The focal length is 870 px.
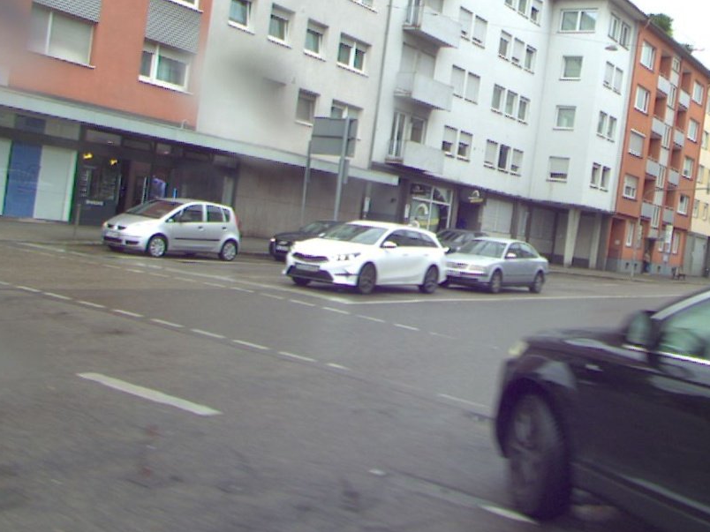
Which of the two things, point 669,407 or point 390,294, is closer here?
point 669,407

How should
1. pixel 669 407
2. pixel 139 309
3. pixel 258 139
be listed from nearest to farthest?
pixel 669 407 < pixel 139 309 < pixel 258 139

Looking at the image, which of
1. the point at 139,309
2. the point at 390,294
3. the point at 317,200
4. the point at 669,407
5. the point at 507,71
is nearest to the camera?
the point at 669,407

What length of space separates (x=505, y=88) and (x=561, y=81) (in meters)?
5.05

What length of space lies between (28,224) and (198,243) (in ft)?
19.8

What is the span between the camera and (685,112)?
207 feet

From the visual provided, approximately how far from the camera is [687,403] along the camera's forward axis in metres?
4.00

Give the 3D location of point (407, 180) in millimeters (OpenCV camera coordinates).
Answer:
(2592, -4046, 42274)

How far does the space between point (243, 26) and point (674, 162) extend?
41.8 m

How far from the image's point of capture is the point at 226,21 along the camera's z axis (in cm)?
3158

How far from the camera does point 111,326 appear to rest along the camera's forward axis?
1019 cm

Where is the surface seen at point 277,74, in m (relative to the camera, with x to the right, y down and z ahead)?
(-2.93, -7.17, 34.00)

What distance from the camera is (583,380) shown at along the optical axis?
15.8 feet

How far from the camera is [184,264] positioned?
21430 mm

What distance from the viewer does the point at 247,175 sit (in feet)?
110

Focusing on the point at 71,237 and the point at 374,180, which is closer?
the point at 71,237

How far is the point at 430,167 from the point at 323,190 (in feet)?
22.1

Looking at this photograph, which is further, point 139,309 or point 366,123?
point 366,123

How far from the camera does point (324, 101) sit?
36.3 metres

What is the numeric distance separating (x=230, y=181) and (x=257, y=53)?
474 centimetres

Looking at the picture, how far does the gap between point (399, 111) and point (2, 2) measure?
65.9 feet

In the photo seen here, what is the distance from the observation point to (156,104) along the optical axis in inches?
1157

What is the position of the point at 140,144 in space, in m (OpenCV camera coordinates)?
(-7.16, -3.99, 30.12)
